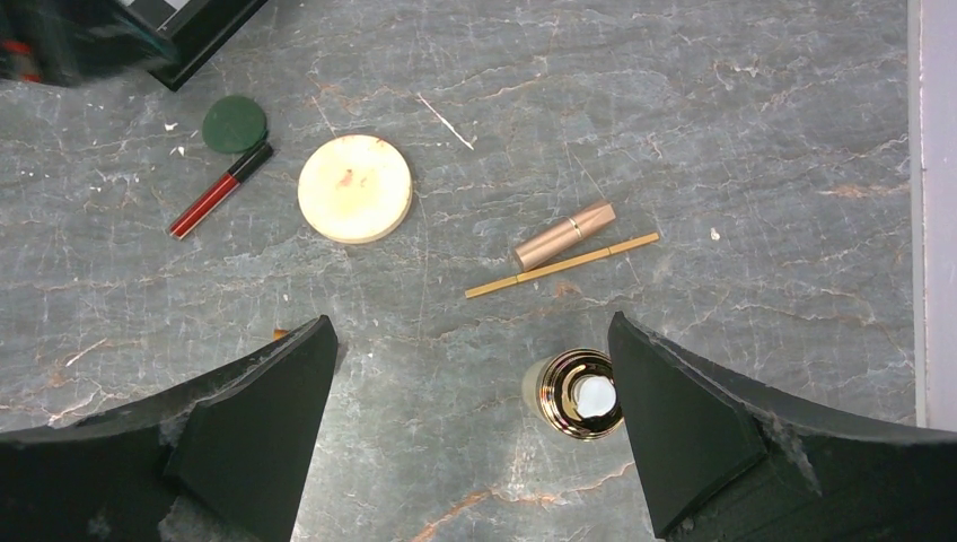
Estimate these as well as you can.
**Question:** A box must be placed so both the rose-gold tube @ (579, 226) and the dark green disc @ (234, 123) are to its left in the image. Which one should it sit just beside, the dark green disc @ (234, 123) or the rose-gold tube @ (579, 226)?
**Answer:** the rose-gold tube

**Question:** Would it be wrong to deny that the thin gold stick @ (646, 239) is to the left of the dark green disc @ (234, 123), from the camera's perspective?
**Answer:** no

**Question:** With y growing downward, would a filter keeping objects whose y is greater than the y of the dark green disc @ (234, 123) keep the thin gold stick @ (646, 239)?
**Answer:** yes

**Question:** Reading the picture downward from its upper edge, which comes last, the thin gold stick @ (646, 239) or the dark green disc @ (234, 123)?
**Answer:** the thin gold stick

